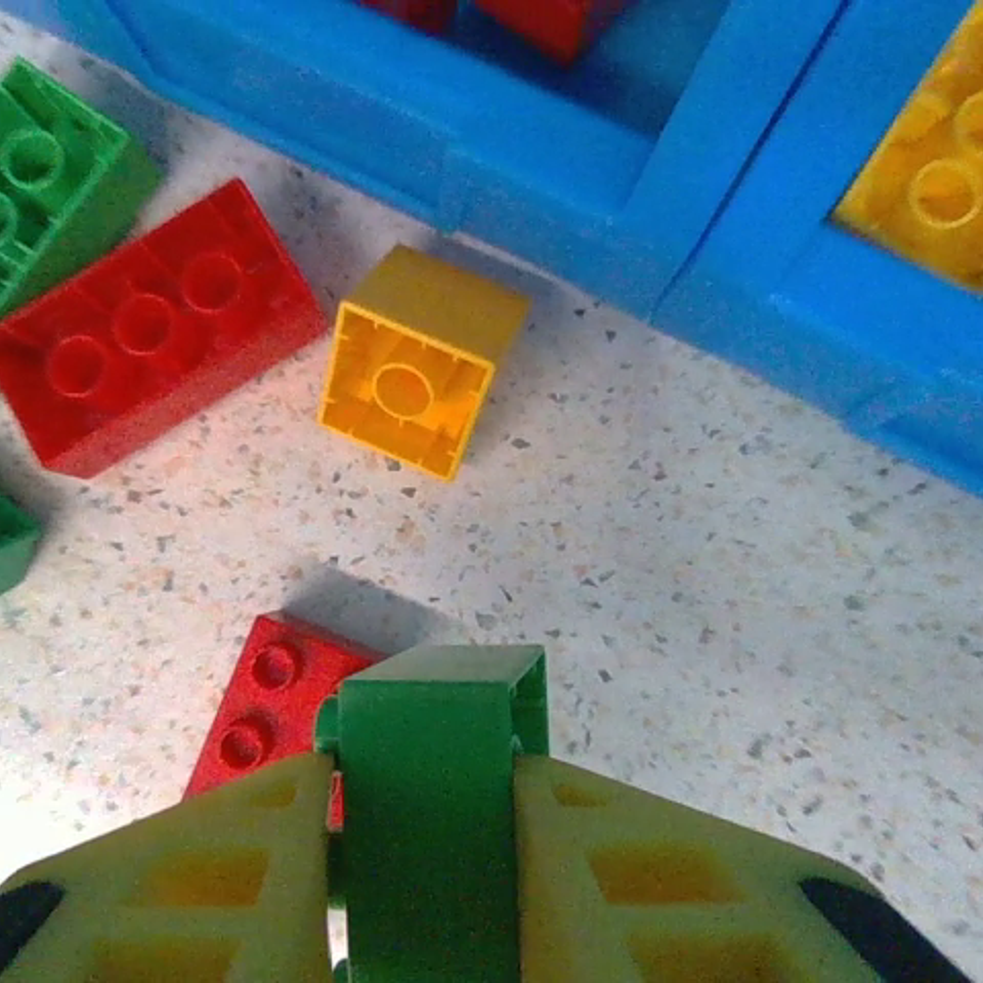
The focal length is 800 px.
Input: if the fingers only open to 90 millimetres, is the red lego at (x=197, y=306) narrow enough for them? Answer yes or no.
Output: Yes
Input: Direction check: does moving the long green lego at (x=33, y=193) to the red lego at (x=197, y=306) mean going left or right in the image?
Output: Right
